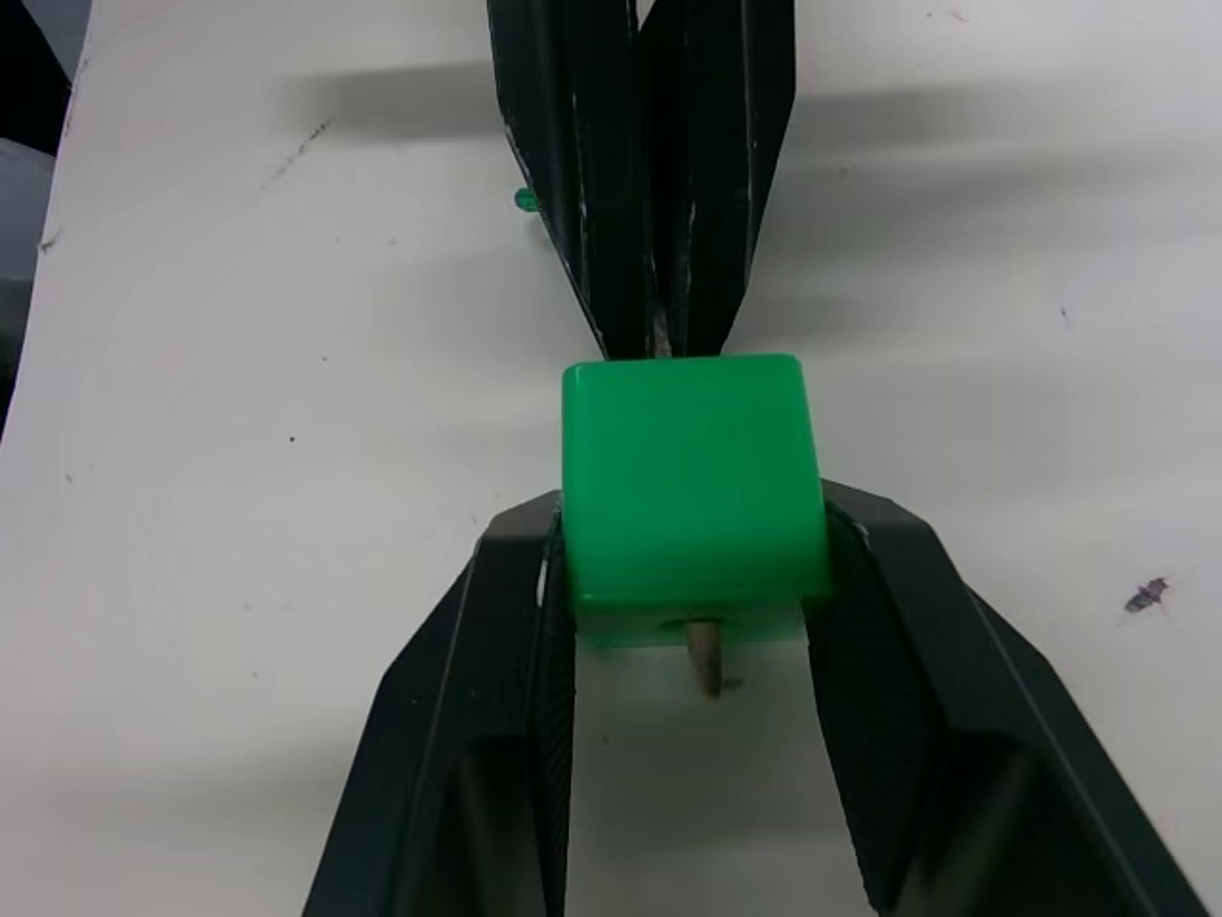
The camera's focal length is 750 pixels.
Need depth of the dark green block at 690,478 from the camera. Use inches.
3.1 inches
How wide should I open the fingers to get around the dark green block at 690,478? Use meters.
0.027 meters
